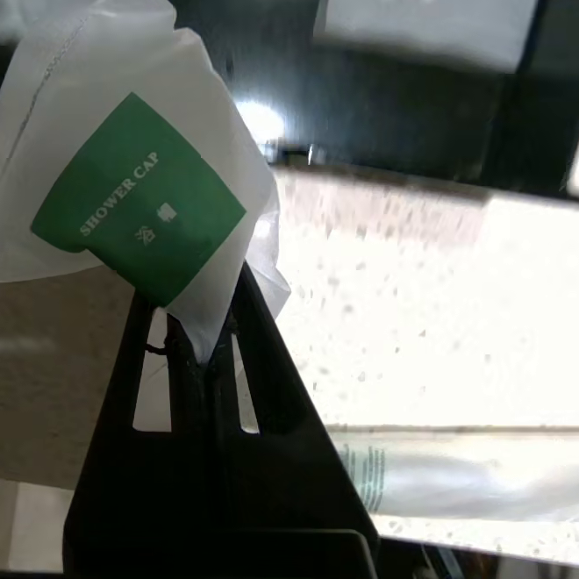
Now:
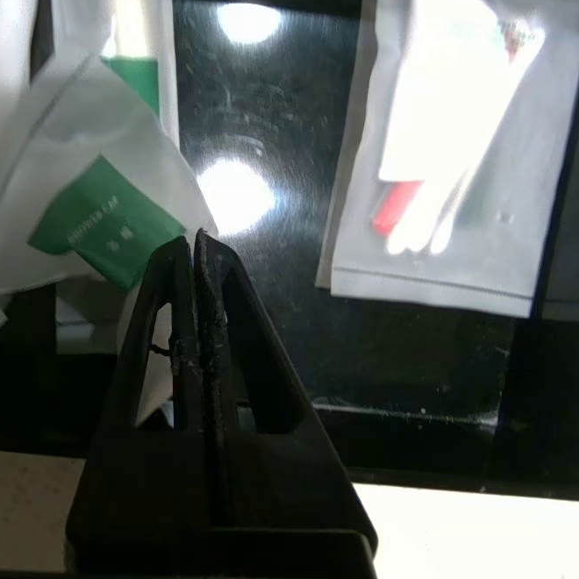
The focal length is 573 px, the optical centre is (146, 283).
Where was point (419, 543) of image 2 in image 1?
[390, 310]
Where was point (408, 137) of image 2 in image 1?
out of view
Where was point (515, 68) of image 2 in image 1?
out of view
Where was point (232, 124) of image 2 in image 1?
out of view
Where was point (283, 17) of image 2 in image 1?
out of view
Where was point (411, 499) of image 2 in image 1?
[385, 265]
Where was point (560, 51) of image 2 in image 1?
out of view
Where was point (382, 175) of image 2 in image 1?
out of view
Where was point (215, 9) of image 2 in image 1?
out of view
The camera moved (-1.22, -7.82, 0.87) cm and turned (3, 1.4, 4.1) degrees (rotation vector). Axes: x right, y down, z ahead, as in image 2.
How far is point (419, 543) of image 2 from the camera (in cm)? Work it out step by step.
In image 1: (390, 310)
Lens distortion: small
Corrected for the turn = (390, 310) rotated by (-3, -1.4, -4.1) degrees = (377, 323)
Shift in y = 323 - 543 = -220 px
Pixels from centre = 323 - 283 = 40 px
Depth = (focal length * move down - pixels from centre * move ahead) / shift = (573 * (-7.82) - 40 * 0.87) / (-220) = (-4480.86 - 34.8) / (-220) = -4515.66 / (-220) = 20.5 cm
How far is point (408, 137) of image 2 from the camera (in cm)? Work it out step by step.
In image 1: out of view, so can't triangulate
Estimated depth: about 17.0 cm
